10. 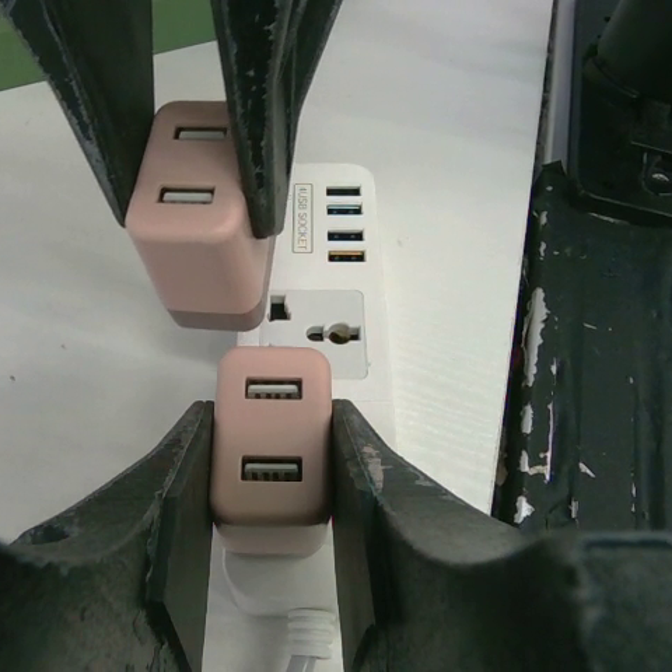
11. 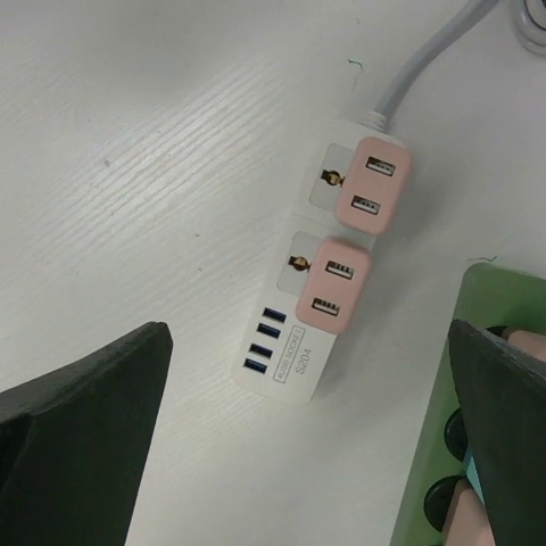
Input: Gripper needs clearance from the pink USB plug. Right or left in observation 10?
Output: right
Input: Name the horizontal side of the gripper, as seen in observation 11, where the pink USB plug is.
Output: right
